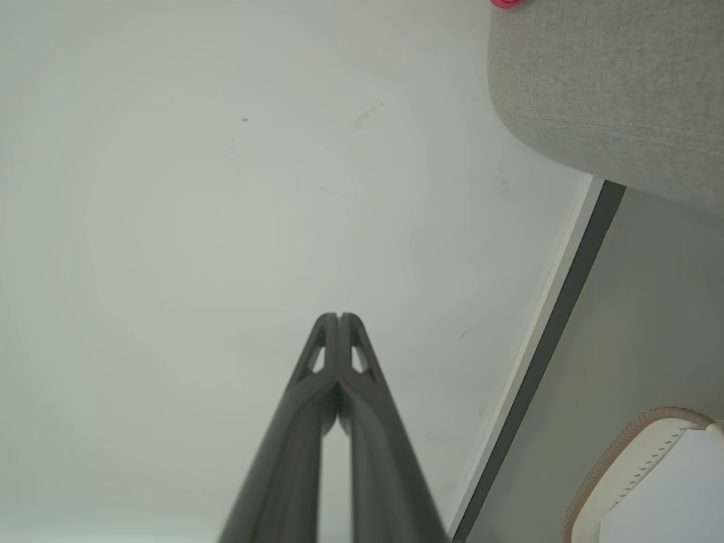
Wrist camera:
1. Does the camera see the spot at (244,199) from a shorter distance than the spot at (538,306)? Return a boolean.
True
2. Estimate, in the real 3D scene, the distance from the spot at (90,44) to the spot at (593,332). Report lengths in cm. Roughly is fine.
It comes to 88 centimeters.
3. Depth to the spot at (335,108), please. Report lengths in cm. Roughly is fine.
The depth is 52 centimeters.
